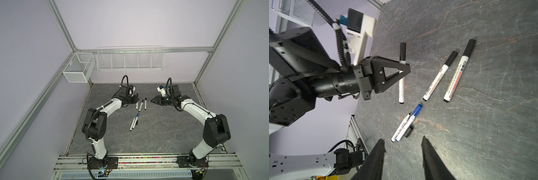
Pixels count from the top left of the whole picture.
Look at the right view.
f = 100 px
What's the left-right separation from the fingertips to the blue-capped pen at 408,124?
Right 1.7 centimeters.
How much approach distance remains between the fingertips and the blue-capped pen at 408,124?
About 16.5 centimeters.
